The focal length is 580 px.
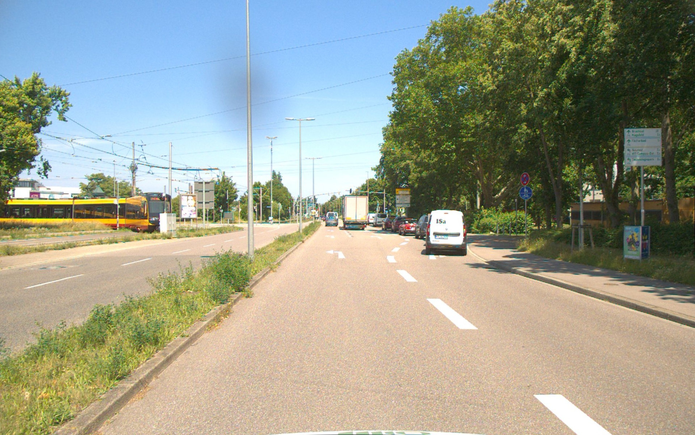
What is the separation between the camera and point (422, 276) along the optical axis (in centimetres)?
1574

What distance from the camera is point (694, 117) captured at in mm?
20620

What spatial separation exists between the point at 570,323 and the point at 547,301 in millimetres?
2523

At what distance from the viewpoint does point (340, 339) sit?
7437 mm

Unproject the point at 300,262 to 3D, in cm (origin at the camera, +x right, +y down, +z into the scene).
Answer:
(-179, 155, 1974)

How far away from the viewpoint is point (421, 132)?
51.6 meters

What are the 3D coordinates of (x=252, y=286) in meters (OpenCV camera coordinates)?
(-2.05, 1.41, 11.96)

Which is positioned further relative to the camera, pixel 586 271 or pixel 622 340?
pixel 586 271

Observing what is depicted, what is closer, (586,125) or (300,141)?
(586,125)

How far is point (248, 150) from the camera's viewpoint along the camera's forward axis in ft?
58.8

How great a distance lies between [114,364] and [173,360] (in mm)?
926

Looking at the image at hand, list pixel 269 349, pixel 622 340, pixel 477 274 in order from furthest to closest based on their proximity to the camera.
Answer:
pixel 477 274 → pixel 622 340 → pixel 269 349

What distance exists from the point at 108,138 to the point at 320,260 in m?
19.3

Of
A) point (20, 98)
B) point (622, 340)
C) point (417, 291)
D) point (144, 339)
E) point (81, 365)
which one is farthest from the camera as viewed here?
point (20, 98)

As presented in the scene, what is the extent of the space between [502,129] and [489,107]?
444cm

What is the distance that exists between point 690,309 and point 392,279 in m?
6.80

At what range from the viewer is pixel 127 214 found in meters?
62.3

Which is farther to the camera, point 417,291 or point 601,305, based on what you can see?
point 417,291

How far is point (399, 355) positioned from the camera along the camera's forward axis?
6.61 meters

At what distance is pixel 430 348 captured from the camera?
6902 millimetres

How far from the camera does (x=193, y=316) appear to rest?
8.00 meters

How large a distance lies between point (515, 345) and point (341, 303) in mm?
3972

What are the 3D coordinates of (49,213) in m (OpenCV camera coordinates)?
(-37.08, -0.09, 71.38)
